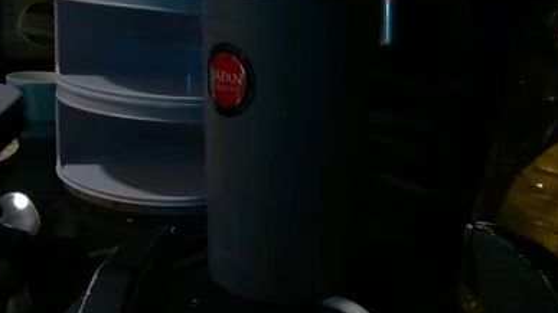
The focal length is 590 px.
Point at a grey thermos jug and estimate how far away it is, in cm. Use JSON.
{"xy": [297, 20], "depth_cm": 35.7}
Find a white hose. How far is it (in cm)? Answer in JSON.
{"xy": [345, 306], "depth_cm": 41.1}
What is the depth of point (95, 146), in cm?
54.4
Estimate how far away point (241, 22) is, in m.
0.373
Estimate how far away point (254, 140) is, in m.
0.384
